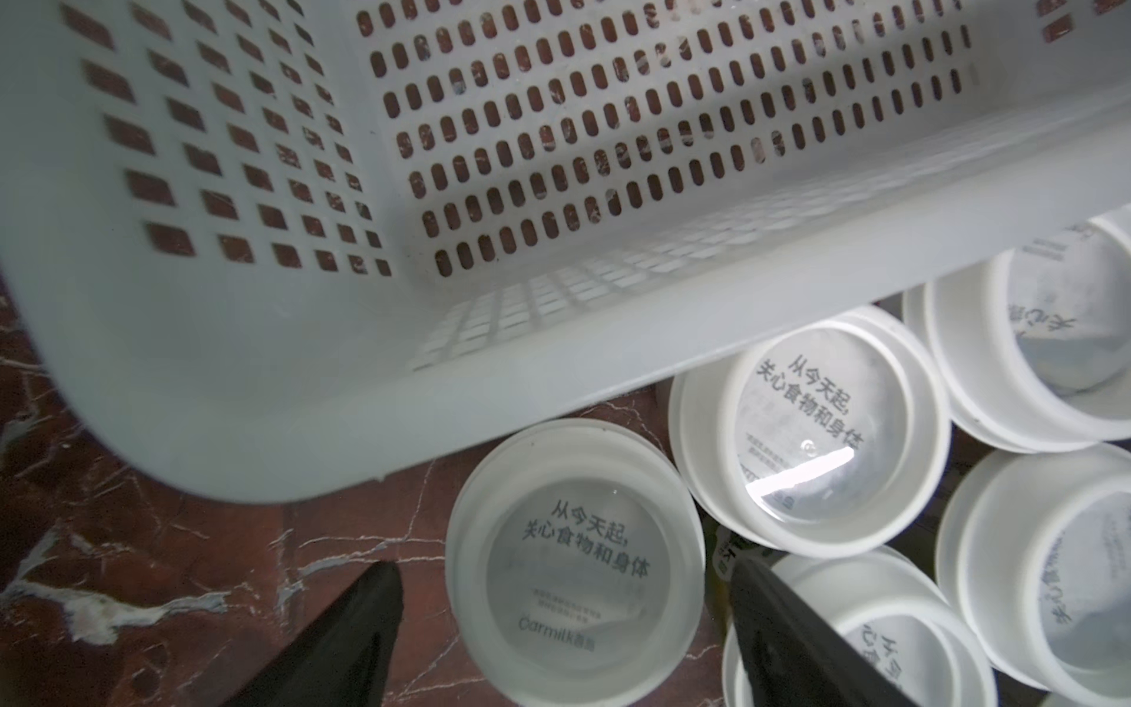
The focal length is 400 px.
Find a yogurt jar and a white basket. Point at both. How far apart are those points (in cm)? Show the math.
Yogurt jar: at (575, 558), depth ≈ 10.9 cm
White basket: at (292, 362), depth ≈ 9.5 cm
Offset in the image plane ≈ 8.5 cm
Depth offset = 10.9 - 9.5 = 1.4 cm
Straight-line distance = √(offset in the image plane² + depth offset²) = √(8.5² + 1.4²) = 8.6 cm
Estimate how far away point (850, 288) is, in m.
0.072
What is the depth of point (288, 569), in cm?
17.4
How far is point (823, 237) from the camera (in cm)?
7.4
